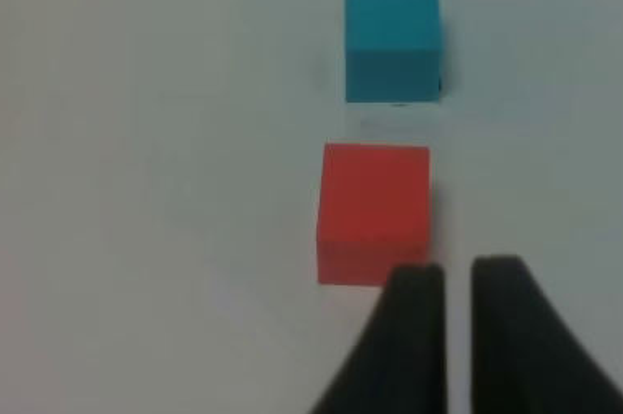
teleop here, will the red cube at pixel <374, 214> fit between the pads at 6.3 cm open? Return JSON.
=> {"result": true}
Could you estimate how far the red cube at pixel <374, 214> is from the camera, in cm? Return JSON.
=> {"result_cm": 36.2}
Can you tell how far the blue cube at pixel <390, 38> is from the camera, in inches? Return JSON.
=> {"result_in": 16.2}
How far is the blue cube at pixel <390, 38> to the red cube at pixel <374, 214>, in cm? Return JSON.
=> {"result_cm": 8.3}
